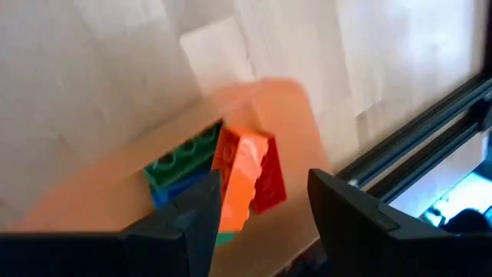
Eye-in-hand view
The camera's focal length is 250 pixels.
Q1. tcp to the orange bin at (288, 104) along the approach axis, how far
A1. 12.3 cm

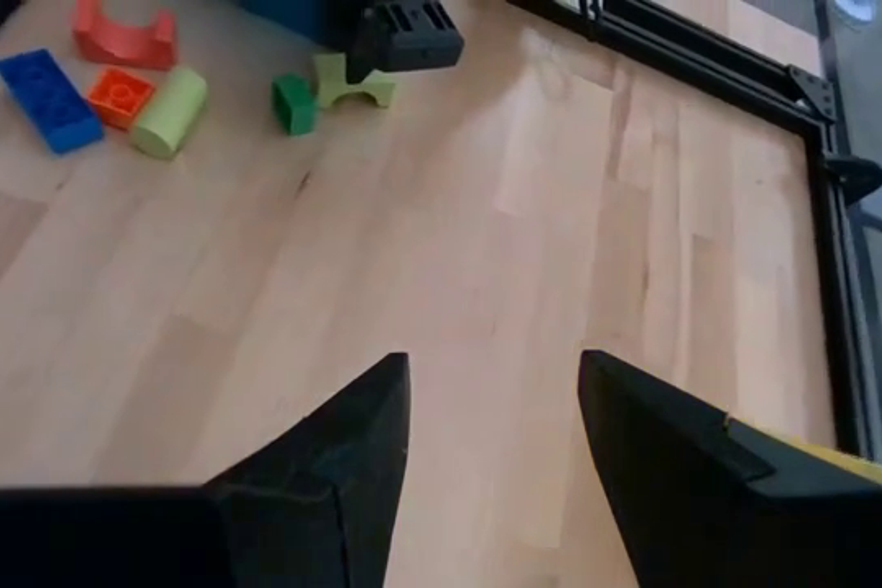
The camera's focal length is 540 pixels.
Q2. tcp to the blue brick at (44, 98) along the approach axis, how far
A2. 25.8 cm

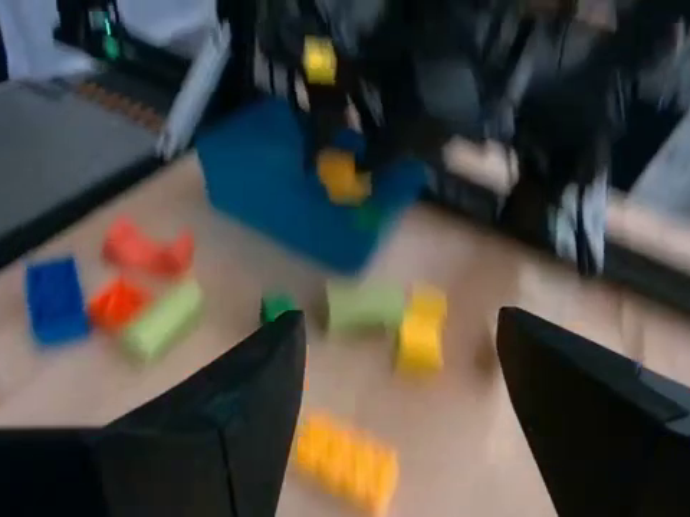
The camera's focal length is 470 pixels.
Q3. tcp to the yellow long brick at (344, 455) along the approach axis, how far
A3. 12.6 cm

